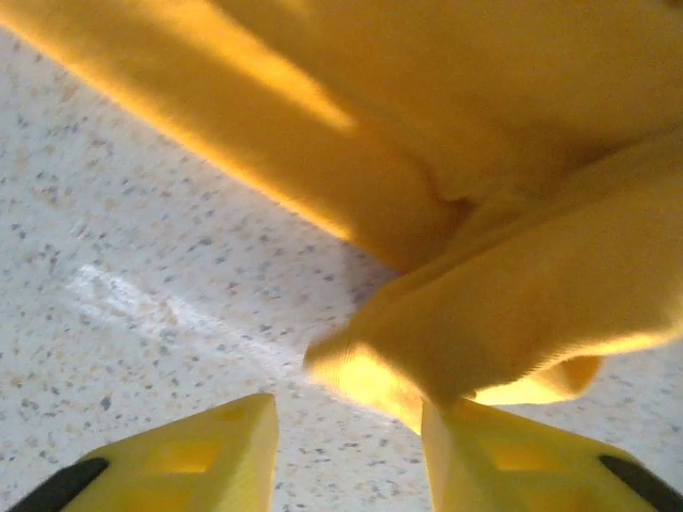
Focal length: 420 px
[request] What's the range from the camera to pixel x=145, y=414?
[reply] approximately 15.6cm
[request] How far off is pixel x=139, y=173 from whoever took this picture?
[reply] approximately 14.1cm
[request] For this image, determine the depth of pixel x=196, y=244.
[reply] approximately 14.7cm
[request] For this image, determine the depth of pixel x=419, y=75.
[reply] approximately 13.1cm
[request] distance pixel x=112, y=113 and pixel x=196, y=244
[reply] approximately 5.1cm
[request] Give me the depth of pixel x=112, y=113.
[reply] approximately 13.8cm
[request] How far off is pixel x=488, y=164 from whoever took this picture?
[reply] approximately 13.8cm
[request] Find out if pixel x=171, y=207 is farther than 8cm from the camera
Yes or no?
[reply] yes
